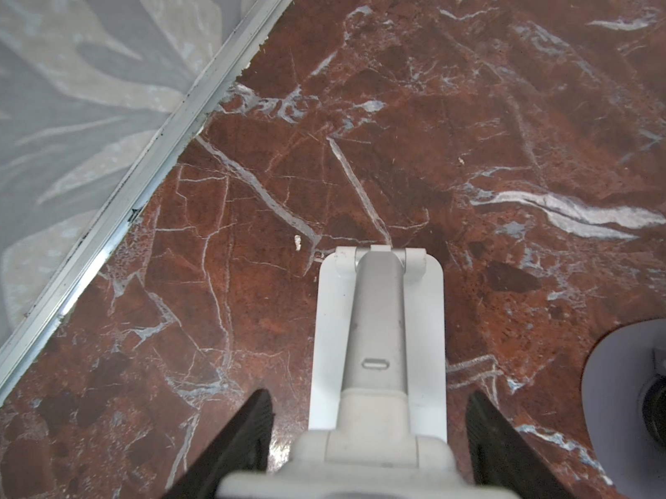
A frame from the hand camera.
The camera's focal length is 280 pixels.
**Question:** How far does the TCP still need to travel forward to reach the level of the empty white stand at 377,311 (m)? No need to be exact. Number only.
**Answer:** 0.03

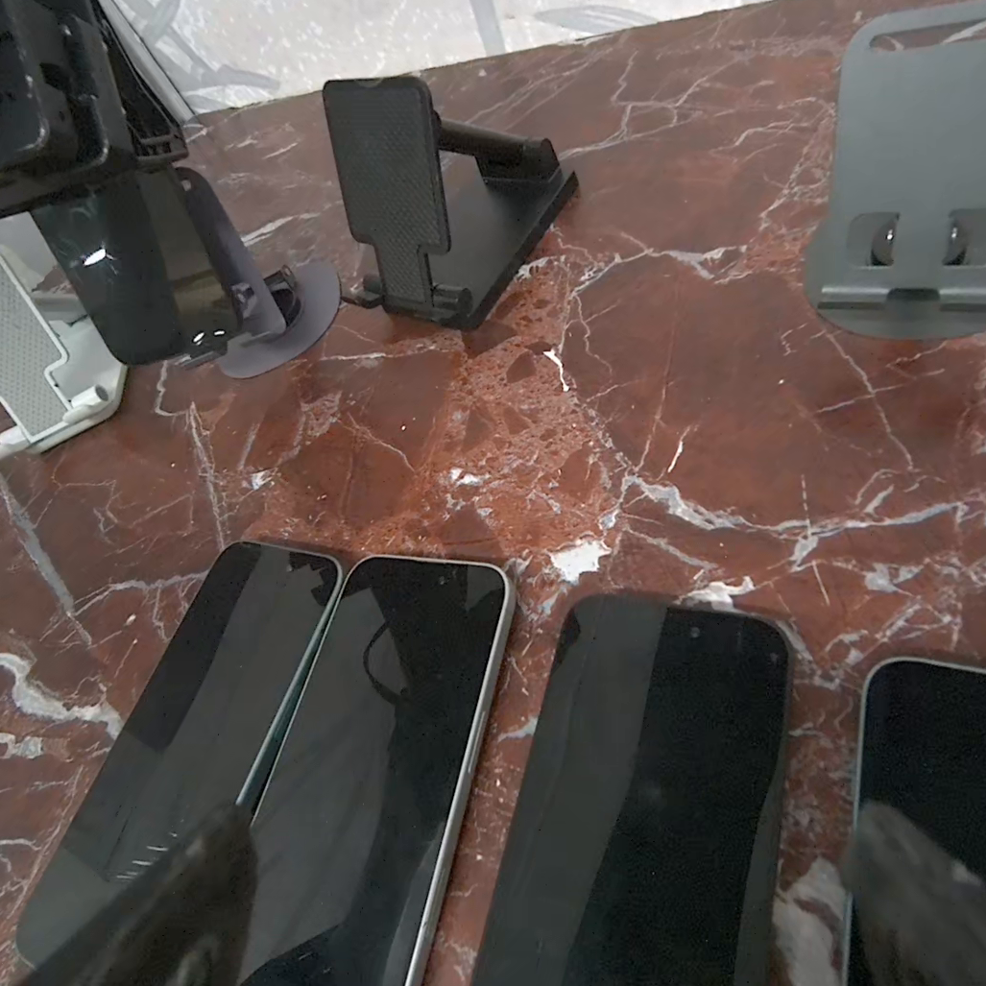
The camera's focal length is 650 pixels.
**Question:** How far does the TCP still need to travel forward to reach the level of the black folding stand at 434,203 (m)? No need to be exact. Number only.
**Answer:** 0.24

